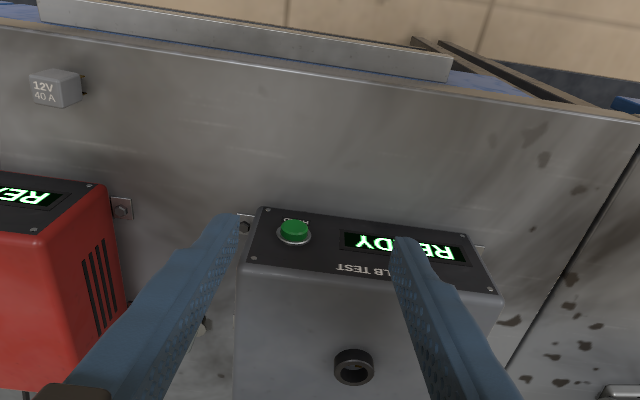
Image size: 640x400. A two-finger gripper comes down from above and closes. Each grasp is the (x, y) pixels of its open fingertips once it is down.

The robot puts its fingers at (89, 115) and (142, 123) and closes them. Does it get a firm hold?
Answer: No

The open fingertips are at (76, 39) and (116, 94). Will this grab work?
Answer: No

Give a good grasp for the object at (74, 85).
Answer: [[40, 39], [99, 122]]

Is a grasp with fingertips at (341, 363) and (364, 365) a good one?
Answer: No

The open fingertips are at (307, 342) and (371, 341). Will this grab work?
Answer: No

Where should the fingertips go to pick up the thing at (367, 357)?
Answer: [[323, 364], [384, 362]]

